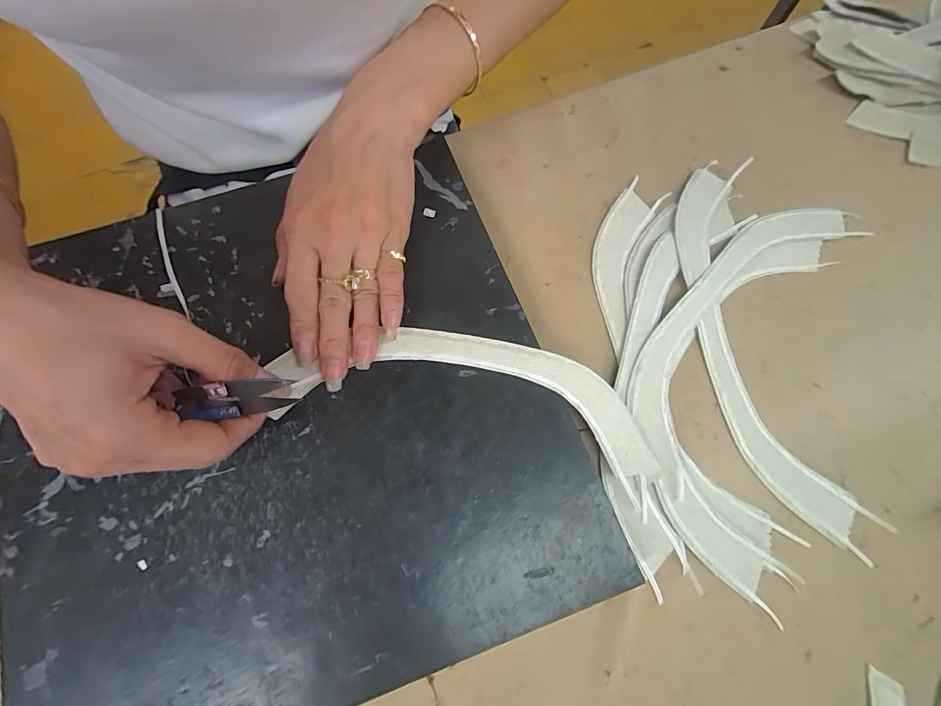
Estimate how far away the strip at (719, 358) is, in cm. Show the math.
Edges: (751, 157), (857, 554)
Real span: about 26.9 cm
Span in the image = sqrt((857 - 751)^2 + (554 - 157)^2) = 411 px
Focal length: about 400 px
Distance from the camera = focal length * real span / span in the image = 400 * 26.9 / 411 = 26.2 cm
